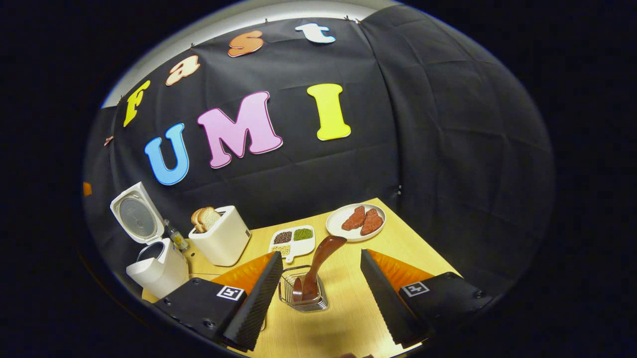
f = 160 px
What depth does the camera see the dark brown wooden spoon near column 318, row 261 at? 0.210 m
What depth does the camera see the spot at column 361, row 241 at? 0.421 m
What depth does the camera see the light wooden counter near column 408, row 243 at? 0.349 m
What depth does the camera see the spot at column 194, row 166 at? 0.569 m
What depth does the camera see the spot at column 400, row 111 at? 0.663 m
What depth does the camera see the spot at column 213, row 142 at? 0.567 m
